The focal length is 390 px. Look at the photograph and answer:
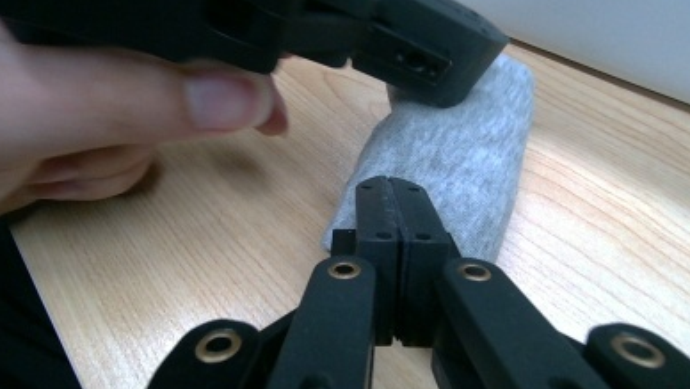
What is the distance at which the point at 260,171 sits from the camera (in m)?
0.152

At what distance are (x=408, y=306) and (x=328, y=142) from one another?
9.3 centimetres

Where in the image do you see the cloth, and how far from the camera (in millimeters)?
(459,171), 98 millimeters

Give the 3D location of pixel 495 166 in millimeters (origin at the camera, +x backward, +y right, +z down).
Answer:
(-107, 42, -8)

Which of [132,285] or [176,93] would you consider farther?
[132,285]

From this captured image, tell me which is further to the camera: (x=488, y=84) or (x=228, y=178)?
(x=228, y=178)

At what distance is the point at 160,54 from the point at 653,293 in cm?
13.9

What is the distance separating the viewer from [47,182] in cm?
11.8

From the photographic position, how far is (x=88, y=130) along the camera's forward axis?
0.283 ft

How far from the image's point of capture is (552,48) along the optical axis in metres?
0.162

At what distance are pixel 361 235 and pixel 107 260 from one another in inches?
4.27

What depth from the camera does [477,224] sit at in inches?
3.70

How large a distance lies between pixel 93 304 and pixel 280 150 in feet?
0.275

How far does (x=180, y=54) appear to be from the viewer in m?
0.074

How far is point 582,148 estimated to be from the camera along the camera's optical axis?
0.139m

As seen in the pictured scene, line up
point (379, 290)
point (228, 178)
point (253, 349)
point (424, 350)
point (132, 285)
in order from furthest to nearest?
1. point (228, 178)
2. point (132, 285)
3. point (424, 350)
4. point (379, 290)
5. point (253, 349)

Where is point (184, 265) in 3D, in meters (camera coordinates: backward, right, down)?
(-0.133, -0.055, 0.024)

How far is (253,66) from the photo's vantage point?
0.255 feet
